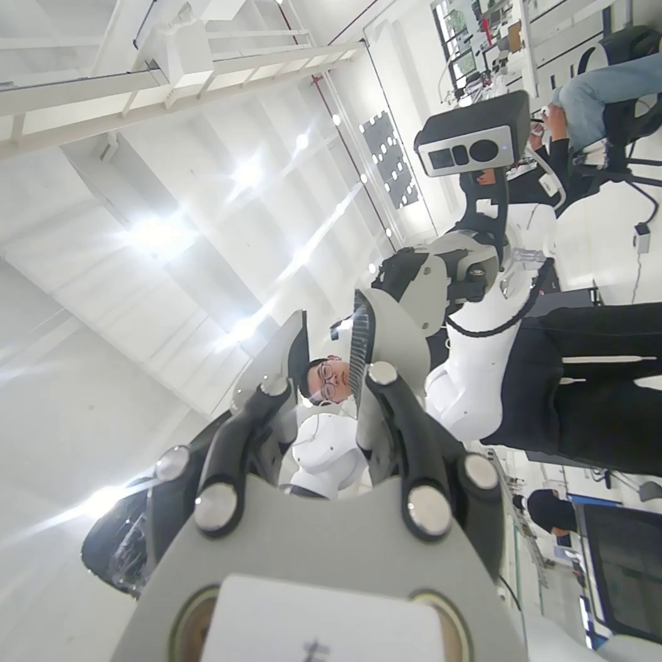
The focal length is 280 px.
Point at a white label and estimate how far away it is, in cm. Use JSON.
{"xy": [263, 619], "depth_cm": 4.5}
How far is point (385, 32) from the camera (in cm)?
588.5
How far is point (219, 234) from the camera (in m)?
5.623
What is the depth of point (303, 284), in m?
6.692
